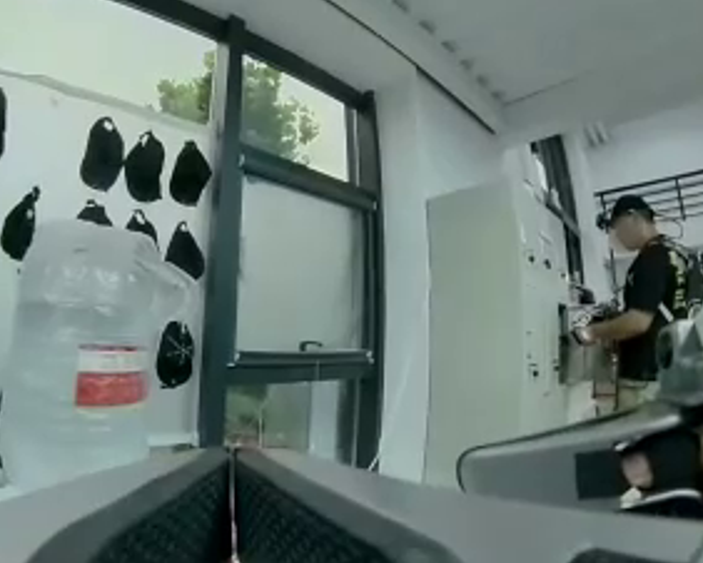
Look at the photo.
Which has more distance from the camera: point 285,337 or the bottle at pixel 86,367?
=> I think point 285,337.
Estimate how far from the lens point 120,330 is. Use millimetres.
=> Point 120,330 sits about 512 mm away.
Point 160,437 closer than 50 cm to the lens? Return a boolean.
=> False
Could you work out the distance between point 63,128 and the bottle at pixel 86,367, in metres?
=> 0.940 m
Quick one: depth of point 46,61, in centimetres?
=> About 87.2 cm.
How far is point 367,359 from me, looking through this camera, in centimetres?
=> Around 185.3 cm.
